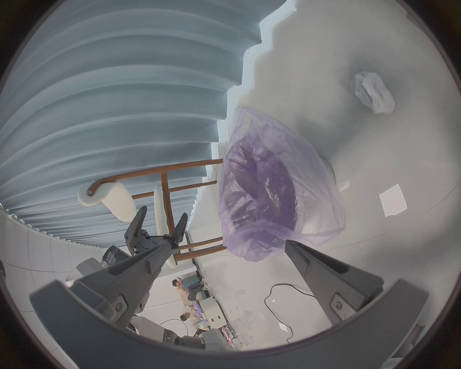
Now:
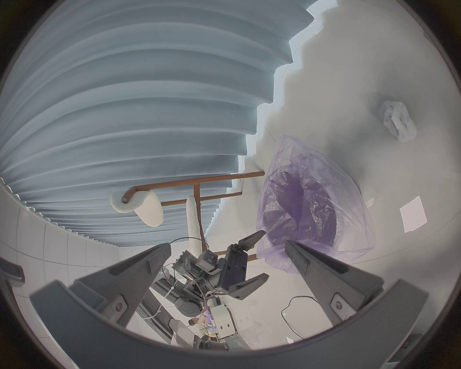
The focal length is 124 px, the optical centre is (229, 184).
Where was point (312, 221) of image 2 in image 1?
[268, 198]
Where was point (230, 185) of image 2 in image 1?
[204, 174]
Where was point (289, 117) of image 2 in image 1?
[258, 99]
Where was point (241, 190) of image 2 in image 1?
[215, 178]
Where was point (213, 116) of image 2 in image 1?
[179, 100]
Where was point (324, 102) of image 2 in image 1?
[293, 80]
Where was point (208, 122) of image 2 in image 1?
[174, 107]
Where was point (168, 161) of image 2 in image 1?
[138, 151]
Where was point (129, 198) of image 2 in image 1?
[94, 190]
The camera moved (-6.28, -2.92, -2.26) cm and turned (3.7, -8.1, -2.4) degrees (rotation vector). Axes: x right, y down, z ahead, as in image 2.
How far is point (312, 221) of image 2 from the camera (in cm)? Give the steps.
Same point in image 1: (268, 198)
Lens distortion: too large to triangulate
Estimated depth ≈ 18.7 cm
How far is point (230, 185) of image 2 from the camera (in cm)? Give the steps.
Same point in image 1: (204, 174)
Lens distortion: small
Without the rotation = (204, 174) rotated by (-3.7, 8.1, 2.4) degrees = (222, 181)
Shift in x = 222 − 230 = -8 px, too small to triangulate
Estimated depth ≈ 113.0 cm
